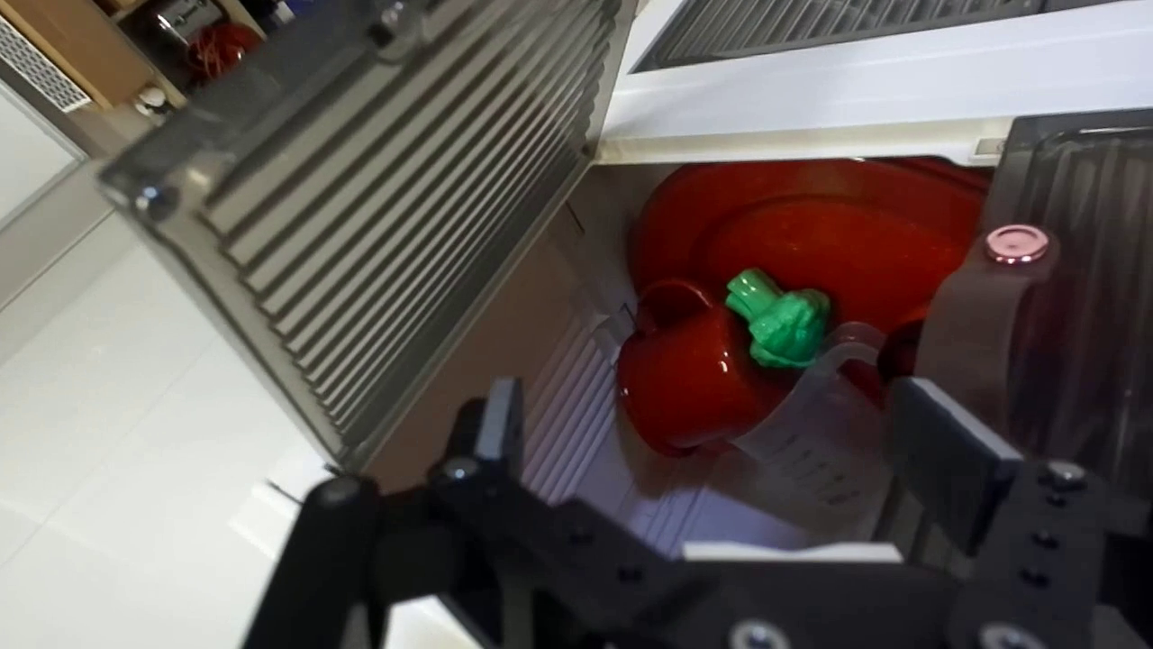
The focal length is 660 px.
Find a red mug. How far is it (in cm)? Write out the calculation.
Location: (698, 393)
Endpoints: (635, 428), (739, 317)
Span in the image = sqrt((739 - 635)^2 + (428 - 317)^2) = 152 px
True span ≈ 9.9 cm
Distance from the camera = focal length * true span / span in the image = 660 * 9.9 / 152 = 43.0 cm
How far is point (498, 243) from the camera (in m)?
0.31
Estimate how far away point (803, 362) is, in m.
0.38
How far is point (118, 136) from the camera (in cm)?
178.3
